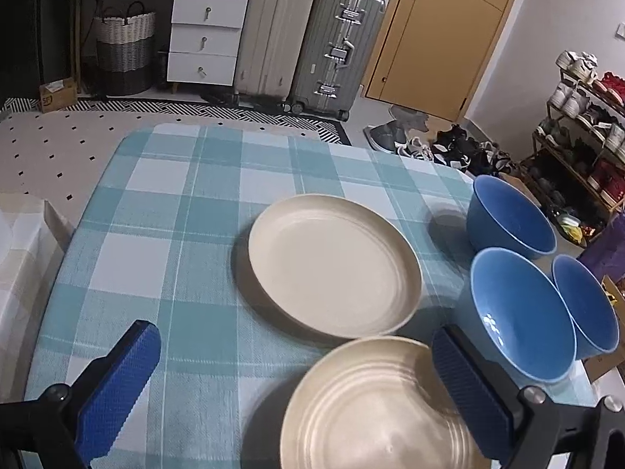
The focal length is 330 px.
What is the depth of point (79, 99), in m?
1.318
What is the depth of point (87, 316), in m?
0.240
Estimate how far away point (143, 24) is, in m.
1.210
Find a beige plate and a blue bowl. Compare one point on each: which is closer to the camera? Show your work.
Beige plate: at (337, 268), depth ≈ 35.3 cm
Blue bowl: at (526, 234), depth ≈ 43.4 cm
Compare the depths: 35.3 < 43.4
Closer to the camera: beige plate
